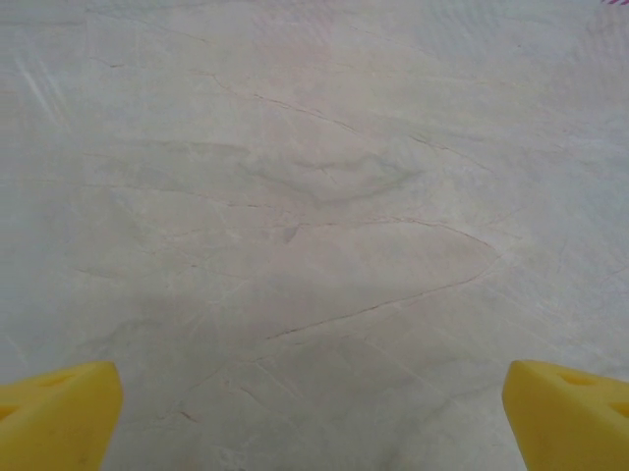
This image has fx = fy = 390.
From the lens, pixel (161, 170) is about 20cm away.
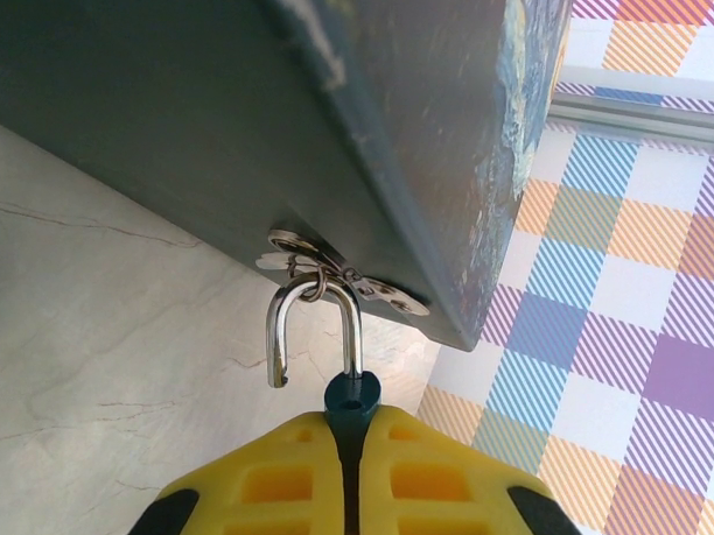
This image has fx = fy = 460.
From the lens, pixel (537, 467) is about 60cm away.
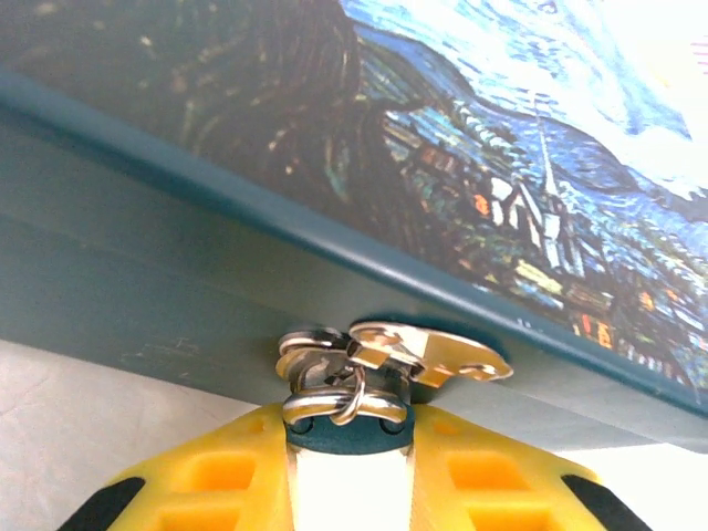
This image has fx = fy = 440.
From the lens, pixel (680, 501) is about 21cm away.
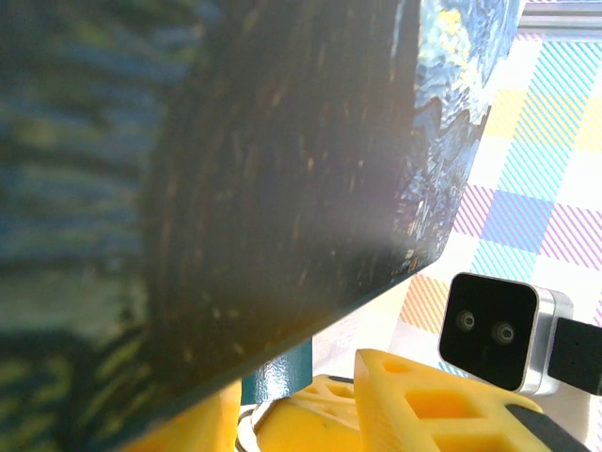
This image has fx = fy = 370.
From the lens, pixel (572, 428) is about 13cm away.
